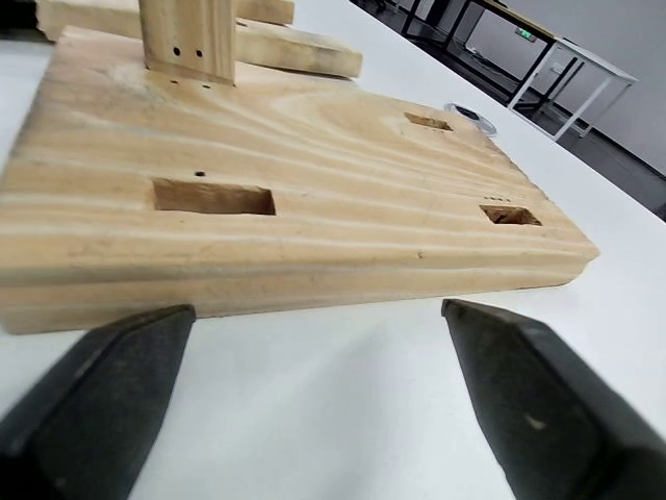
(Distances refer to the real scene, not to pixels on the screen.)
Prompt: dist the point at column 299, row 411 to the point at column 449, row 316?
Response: 2.3 inches

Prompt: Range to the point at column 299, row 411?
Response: 4.1 inches

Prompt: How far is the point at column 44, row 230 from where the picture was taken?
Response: 3.2 inches

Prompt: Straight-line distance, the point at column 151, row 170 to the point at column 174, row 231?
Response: 1.1 inches

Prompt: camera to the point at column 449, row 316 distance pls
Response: 3.7 inches

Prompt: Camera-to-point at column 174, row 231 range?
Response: 3.6 inches

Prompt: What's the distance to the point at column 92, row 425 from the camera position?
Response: 2.2 inches

